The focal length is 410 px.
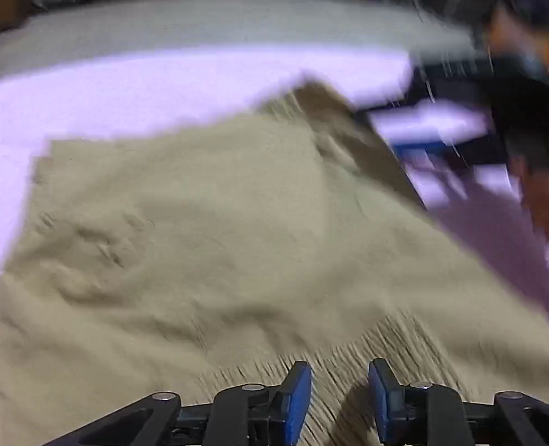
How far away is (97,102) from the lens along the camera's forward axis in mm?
355

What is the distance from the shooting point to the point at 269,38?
4.803 feet

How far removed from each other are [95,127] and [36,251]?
0.159 meters

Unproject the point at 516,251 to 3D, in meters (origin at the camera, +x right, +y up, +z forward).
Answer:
(0.175, -0.018, 0.263)

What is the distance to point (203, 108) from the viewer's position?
0.355 m

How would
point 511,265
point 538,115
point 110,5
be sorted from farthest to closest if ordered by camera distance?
point 110,5 → point 511,265 → point 538,115

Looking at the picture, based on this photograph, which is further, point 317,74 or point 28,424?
point 317,74

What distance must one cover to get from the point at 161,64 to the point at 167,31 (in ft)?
4.203

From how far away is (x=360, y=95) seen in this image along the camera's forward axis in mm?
408

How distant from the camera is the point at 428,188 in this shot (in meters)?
0.298

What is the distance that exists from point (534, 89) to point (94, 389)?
0.269m

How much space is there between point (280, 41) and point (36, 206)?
1401 millimetres

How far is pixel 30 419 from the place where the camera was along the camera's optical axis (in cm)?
14.3

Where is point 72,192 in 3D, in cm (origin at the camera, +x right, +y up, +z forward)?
(-12.4, 2.1, 23.1)

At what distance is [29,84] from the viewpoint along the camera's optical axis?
0.381 m

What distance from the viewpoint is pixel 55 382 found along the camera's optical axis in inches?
6.10

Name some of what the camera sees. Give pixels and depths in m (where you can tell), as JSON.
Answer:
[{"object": "pink blanket", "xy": [63, 85], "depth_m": 0.378}, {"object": "tan garment", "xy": [208, 235]}]
